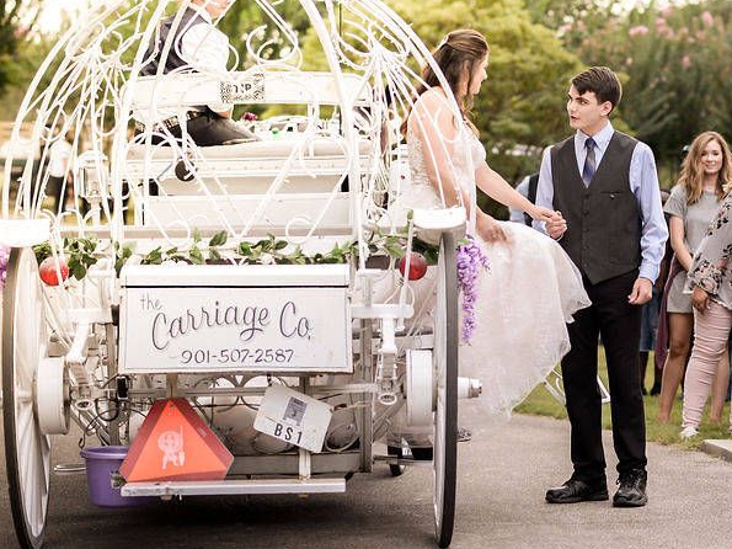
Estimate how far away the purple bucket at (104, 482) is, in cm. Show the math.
Opposite edges: (90, 500), (145, 500)
Physical span ~ 23.5 cm
Span in the image = 145 - 90 = 55 px
Focal length ~ 1770 px
Distance from the camera = focal length * physical span / span in the image = 1770 * 23.5 / 55 = 756.3 cm
